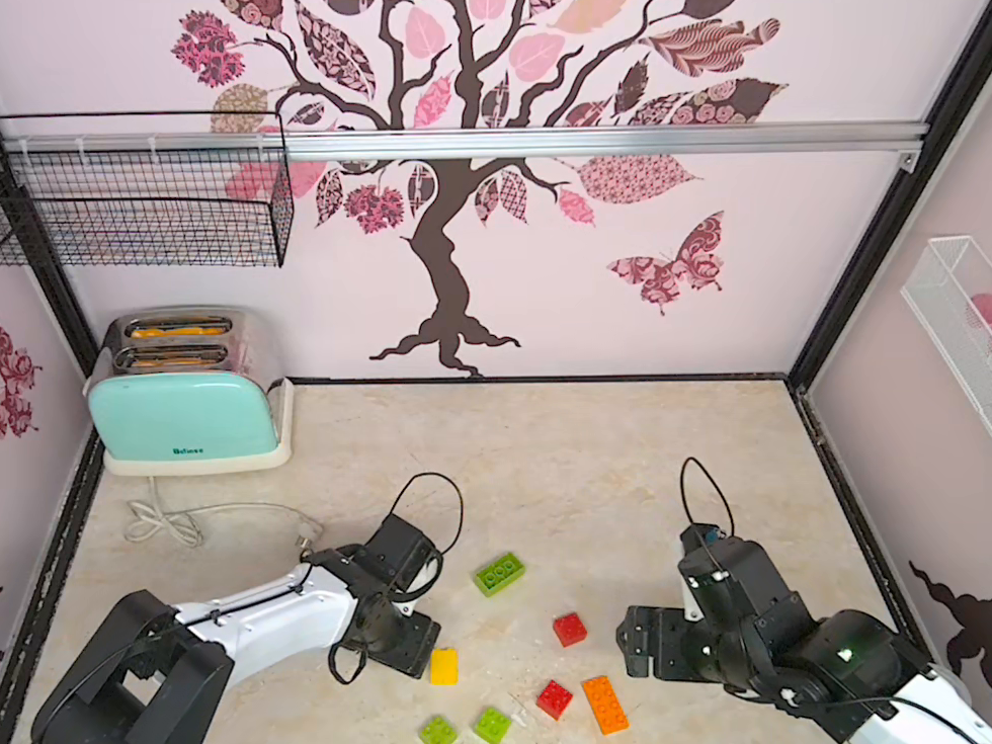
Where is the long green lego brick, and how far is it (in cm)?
(494, 580), 97.7 cm
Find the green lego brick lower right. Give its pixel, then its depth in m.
(493, 726), 0.856 m
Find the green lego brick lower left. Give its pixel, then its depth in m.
(439, 733), 0.855 m
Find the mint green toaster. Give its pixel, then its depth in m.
(168, 381), 1.006 m
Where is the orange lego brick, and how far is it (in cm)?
(602, 696), 88.9 cm
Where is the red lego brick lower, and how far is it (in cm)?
(555, 699), 87.2 cm
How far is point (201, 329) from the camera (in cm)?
105.6
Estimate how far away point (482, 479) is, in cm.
111.3
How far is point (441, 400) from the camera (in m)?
1.221
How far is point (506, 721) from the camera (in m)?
0.870
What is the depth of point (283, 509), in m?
1.075
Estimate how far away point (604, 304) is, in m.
1.174
